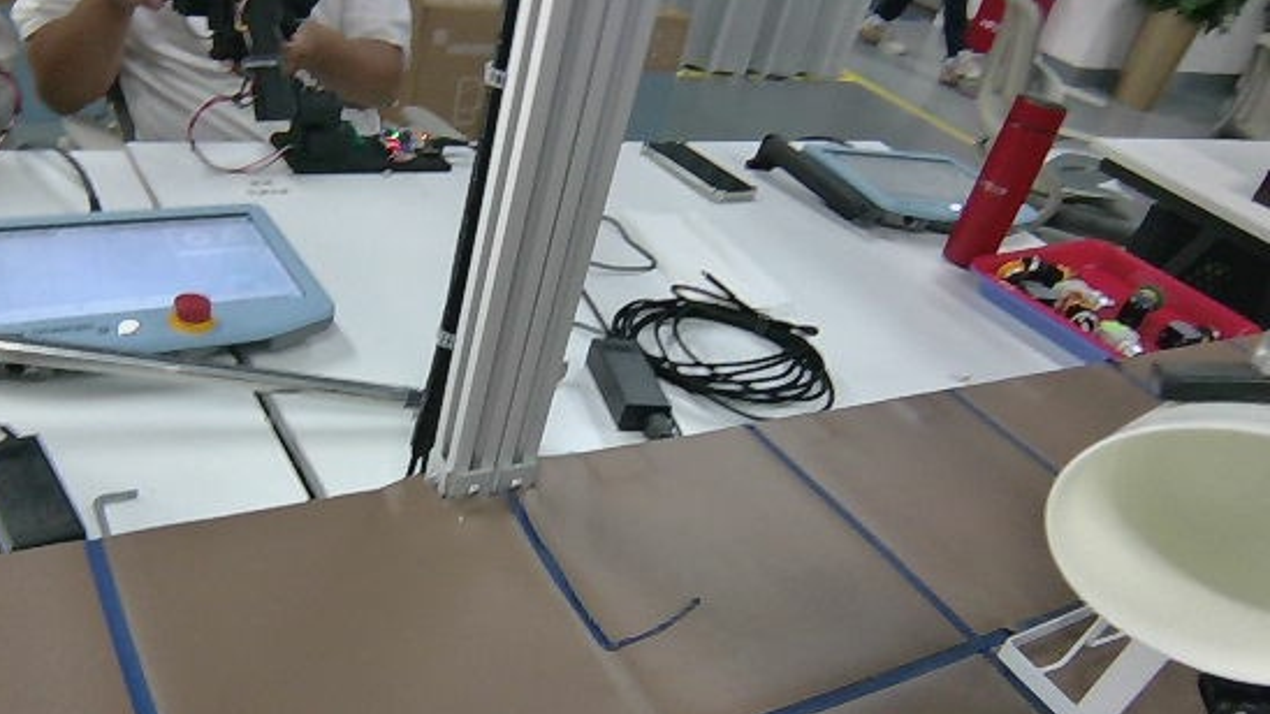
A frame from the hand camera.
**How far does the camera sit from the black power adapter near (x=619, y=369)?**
37.6 inches.

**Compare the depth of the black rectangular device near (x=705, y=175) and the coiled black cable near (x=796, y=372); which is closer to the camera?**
The coiled black cable.

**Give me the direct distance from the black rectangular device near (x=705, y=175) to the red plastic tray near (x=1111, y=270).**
21.8 inches.

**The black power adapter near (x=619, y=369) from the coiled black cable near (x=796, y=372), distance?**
8.3 inches.

